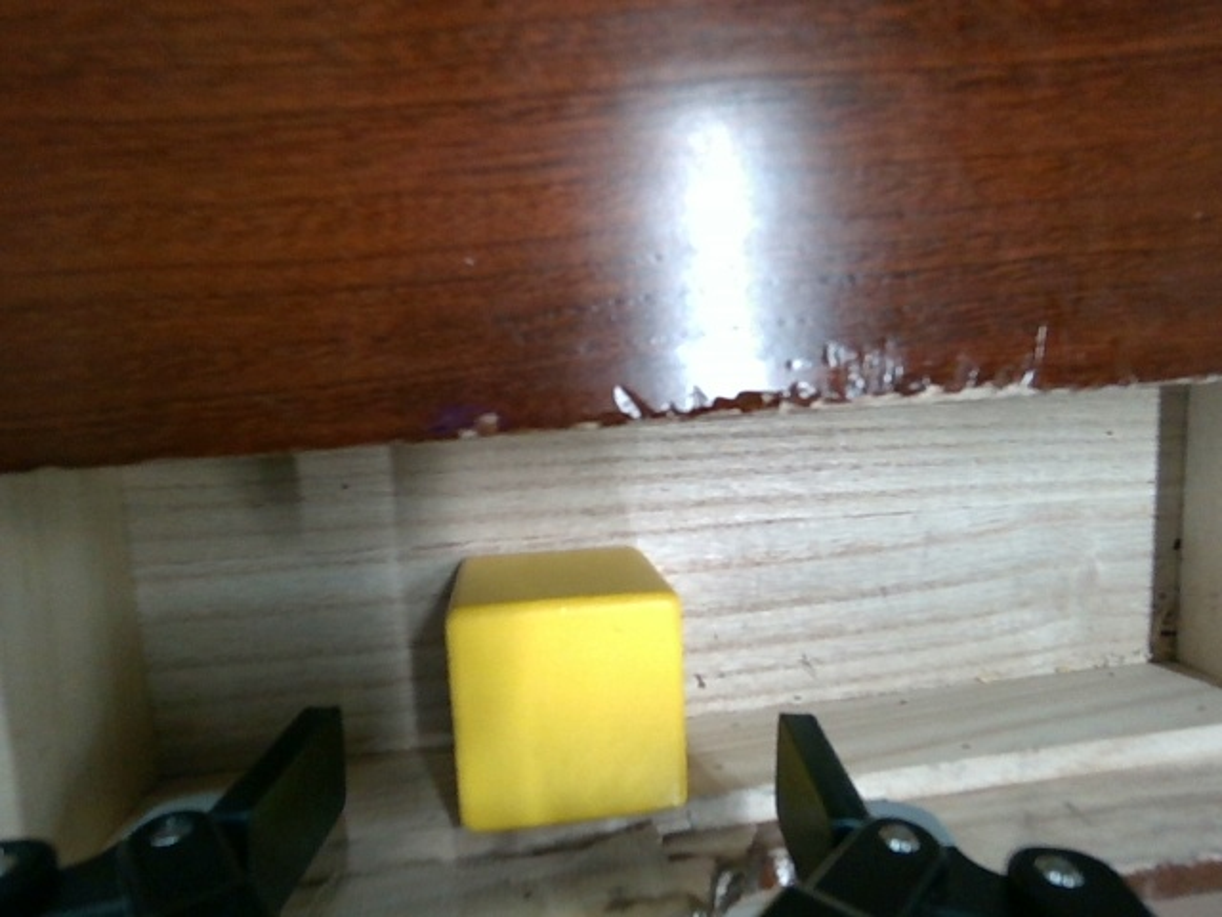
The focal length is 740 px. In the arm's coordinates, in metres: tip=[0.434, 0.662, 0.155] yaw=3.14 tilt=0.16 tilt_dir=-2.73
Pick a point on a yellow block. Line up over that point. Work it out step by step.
Yellow block: pixel (566, 690)
Where the gripper would land: (567, 730)
Gap right in the image: about -0.001 m
Gap up in the image: about 0.014 m
Image right, in the arm's axes = (cos(yaw), sin(yaw)) = (cos(3.14), sin(3.14)) = (-1.000, 0.002)
Image up, in the arm's axes = (-sin(yaw), cos(yaw)) = (-0.002, -1.000)
Move = gap right * image right + gap up * image up = -0.001 * (-1.000, 0.002) + 0.014 * (-0.002, -1.000) = (0.001, -0.014) m
Target = tip + move = (0.434, 0.662) + (0.001, -0.014) = (0.435, 0.648) m
Length of the move = sqrt(0.001^2 + (-0.014)^2) = 0.014 m
Lined up before the move (within 0.02 m)? 0.014 < 0.02, so yes
